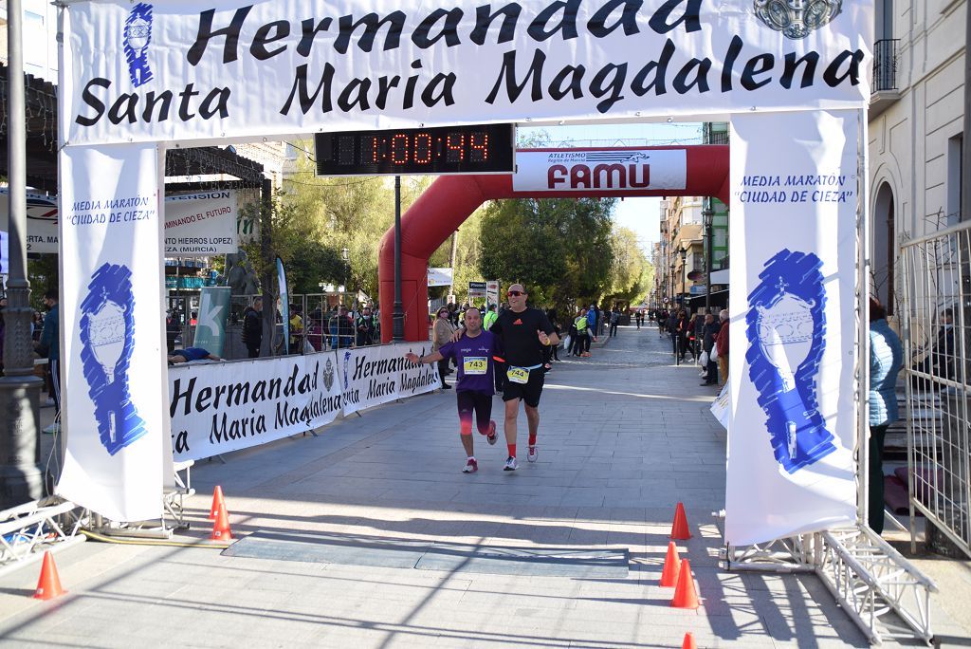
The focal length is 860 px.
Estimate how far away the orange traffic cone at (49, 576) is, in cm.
530.5
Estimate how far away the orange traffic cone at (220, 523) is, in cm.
656.2
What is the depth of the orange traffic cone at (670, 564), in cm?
542.2
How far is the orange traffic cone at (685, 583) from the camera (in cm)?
507.0
